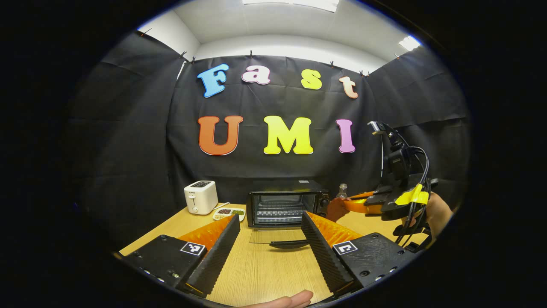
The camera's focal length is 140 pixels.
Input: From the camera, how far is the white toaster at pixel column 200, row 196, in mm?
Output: 572 mm
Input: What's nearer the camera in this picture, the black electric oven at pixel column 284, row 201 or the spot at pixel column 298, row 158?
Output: the black electric oven at pixel column 284, row 201
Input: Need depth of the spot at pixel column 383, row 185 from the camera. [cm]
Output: 95.2 cm
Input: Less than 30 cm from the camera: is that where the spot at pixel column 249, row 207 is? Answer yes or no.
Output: no
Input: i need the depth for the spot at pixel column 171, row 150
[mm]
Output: 812 mm
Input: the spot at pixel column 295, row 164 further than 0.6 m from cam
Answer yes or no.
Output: yes
